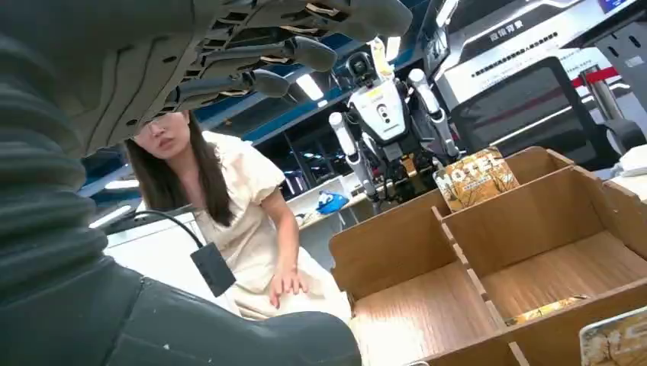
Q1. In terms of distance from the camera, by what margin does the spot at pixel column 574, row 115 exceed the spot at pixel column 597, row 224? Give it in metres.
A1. 1.04 m

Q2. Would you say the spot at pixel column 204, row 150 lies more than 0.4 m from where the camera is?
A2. yes

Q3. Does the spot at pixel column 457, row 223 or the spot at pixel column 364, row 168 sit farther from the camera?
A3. the spot at pixel column 364, row 168

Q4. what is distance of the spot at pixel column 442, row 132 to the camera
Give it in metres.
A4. 2.01 m

